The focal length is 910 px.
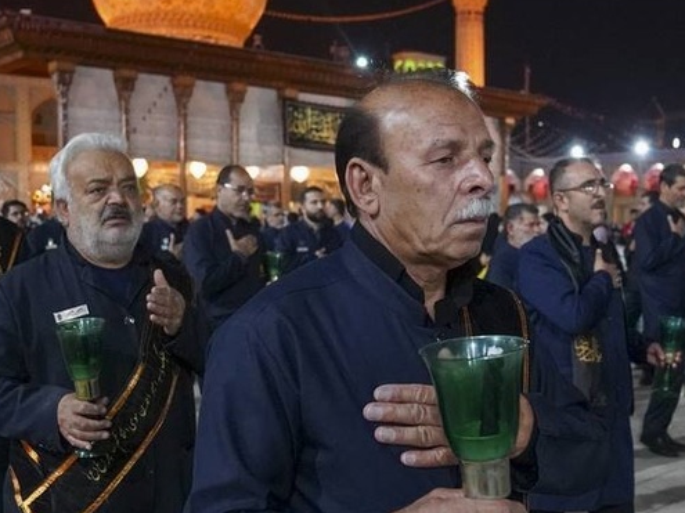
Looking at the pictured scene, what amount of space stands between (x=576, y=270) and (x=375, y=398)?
106 inches

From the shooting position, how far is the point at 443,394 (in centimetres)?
122

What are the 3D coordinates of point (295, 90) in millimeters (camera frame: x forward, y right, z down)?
(27352, -1316, -4933)

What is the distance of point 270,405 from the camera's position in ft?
4.95

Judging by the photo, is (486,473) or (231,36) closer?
(486,473)

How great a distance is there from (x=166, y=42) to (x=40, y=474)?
881 inches

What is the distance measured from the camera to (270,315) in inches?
61.6

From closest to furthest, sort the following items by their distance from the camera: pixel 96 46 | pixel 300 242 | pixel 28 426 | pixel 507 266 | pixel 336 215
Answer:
pixel 28 426 < pixel 507 266 < pixel 300 242 < pixel 336 215 < pixel 96 46

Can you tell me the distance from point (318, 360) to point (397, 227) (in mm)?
280

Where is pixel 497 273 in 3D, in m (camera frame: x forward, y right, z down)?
(4.75, 0.83, 0.09)

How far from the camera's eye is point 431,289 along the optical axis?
1714mm

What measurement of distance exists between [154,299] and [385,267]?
1378mm

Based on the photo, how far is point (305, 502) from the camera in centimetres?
158

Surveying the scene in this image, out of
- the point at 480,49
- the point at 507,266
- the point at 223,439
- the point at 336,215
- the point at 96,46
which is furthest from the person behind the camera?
the point at 480,49

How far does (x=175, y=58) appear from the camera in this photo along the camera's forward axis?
24.6m

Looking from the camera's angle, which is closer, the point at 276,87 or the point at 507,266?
the point at 507,266

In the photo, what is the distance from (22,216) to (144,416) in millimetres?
11391

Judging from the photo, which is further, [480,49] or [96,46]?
[480,49]

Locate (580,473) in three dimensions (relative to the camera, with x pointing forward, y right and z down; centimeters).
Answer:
(160, 43, 39)

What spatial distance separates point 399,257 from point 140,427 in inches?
57.7

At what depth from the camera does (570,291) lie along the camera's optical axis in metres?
3.80

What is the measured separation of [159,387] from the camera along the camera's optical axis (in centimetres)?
293

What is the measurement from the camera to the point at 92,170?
119 inches
